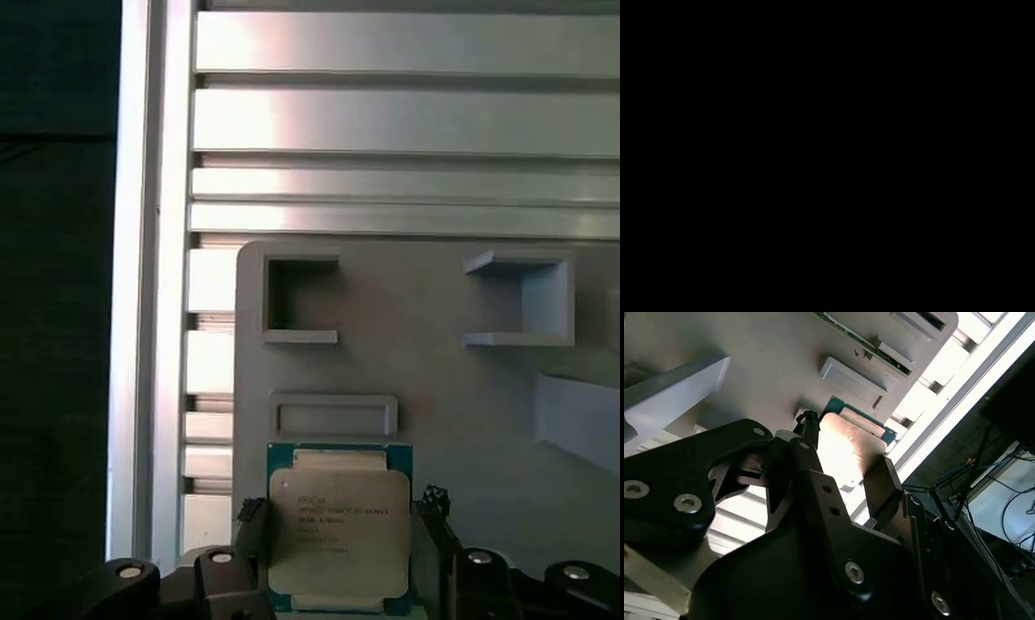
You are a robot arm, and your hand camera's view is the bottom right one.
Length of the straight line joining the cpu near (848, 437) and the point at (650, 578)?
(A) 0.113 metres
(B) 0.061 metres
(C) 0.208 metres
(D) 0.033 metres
(A)
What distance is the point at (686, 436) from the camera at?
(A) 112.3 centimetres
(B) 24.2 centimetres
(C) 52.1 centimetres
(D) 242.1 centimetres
(B)
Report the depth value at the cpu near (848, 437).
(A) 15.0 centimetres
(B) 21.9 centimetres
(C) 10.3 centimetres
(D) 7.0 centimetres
(A)
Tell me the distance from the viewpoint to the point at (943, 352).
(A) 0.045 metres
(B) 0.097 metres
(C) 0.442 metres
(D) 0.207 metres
(D)
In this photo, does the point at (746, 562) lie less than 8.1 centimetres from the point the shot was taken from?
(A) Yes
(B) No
(A)
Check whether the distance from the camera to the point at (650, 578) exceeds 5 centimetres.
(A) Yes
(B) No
(A)
